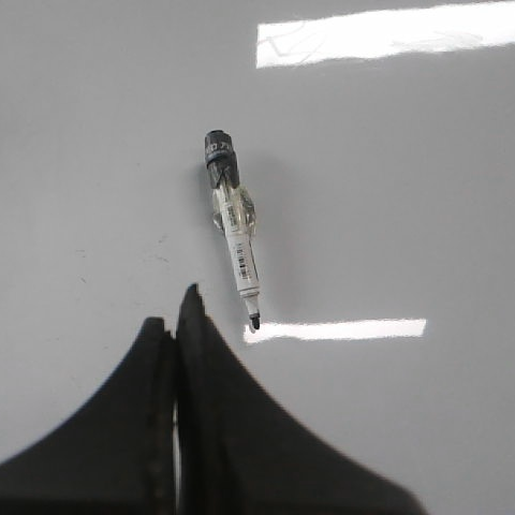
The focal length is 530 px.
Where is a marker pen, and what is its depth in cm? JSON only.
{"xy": [233, 225], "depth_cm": 34.9}
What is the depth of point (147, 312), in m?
0.36
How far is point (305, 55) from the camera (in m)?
0.40
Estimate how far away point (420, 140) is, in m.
0.38
